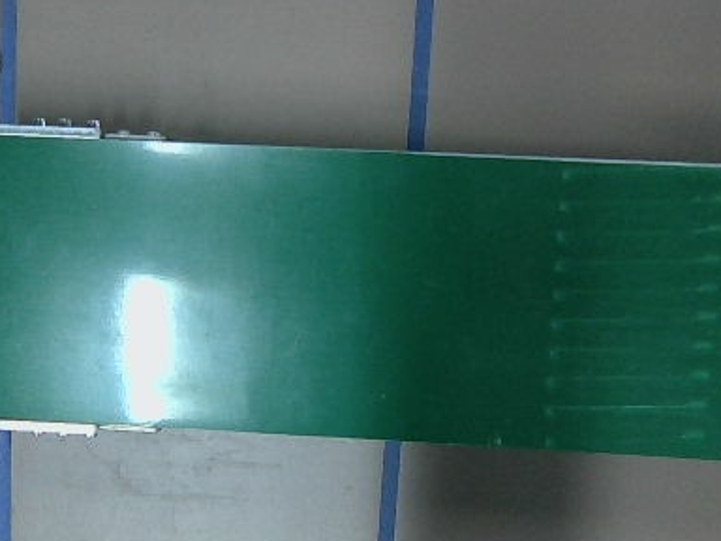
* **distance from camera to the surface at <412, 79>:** 51.1 cm
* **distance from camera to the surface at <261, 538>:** 52.7 cm
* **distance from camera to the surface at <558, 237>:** 44.0 cm
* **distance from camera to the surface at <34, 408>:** 44.6 cm
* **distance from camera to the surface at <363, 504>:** 52.6 cm
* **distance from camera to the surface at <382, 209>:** 44.0 cm
